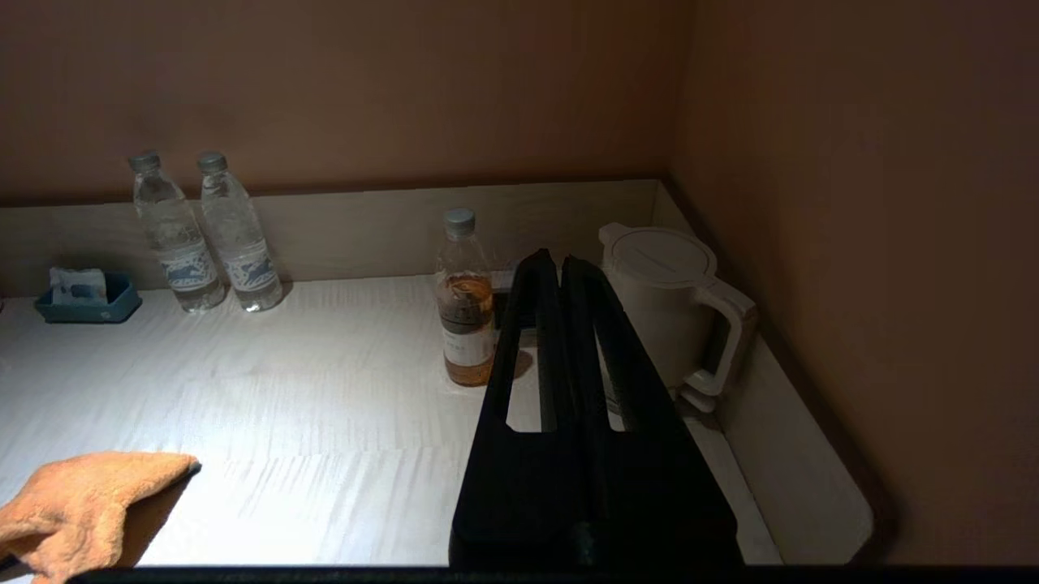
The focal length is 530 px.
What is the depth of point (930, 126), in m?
0.324
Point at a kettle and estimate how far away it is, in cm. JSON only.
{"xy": [658, 262], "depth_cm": 53.7}
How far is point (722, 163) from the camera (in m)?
0.597
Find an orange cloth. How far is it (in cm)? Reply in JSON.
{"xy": [62, 517], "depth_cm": 45.0}
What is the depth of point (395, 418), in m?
0.609
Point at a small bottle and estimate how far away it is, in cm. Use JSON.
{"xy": [463, 276], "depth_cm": 55.5}
